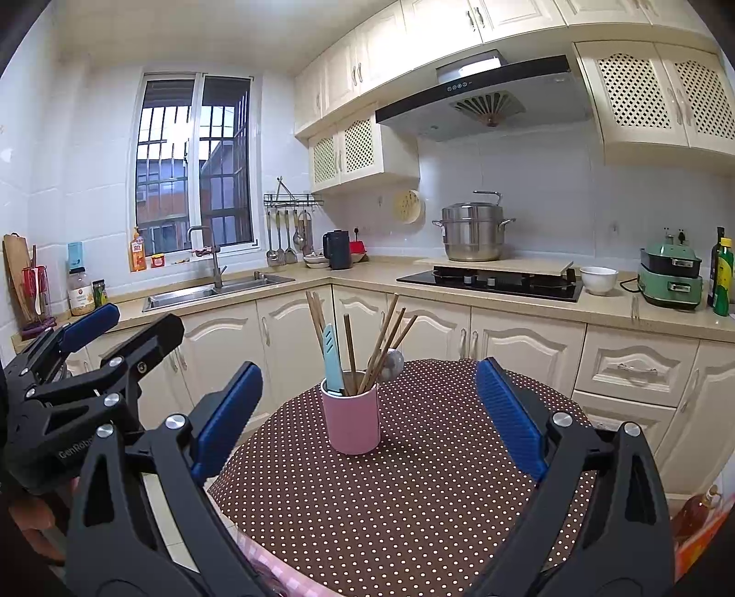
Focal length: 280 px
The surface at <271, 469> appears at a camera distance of 12.0 in.
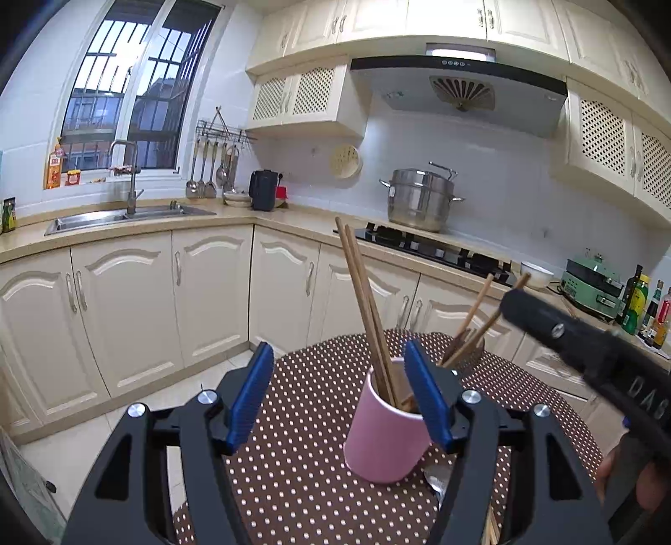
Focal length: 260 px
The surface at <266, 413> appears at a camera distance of 10.1 in.
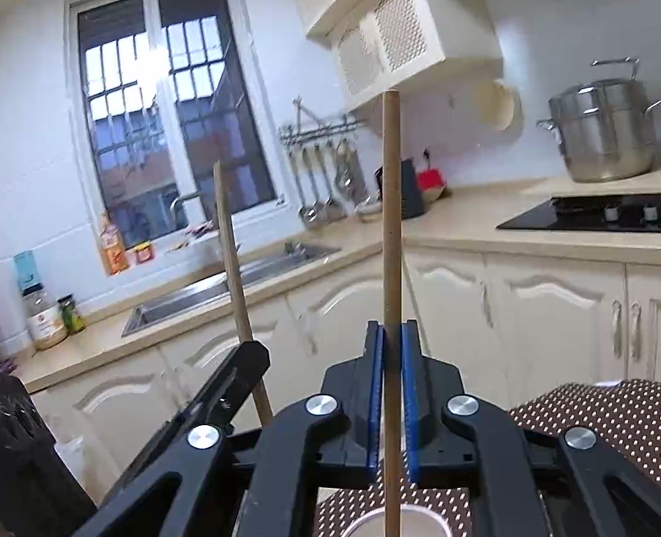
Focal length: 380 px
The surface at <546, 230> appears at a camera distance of 29.7 in.
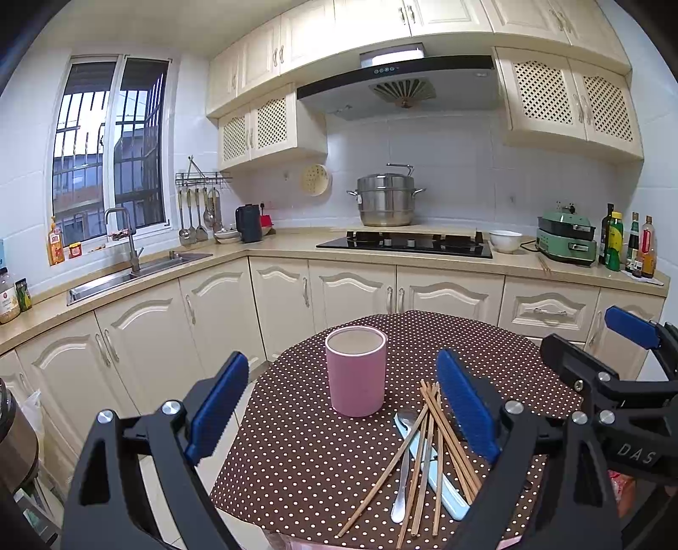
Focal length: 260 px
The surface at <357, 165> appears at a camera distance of 55.5 in.
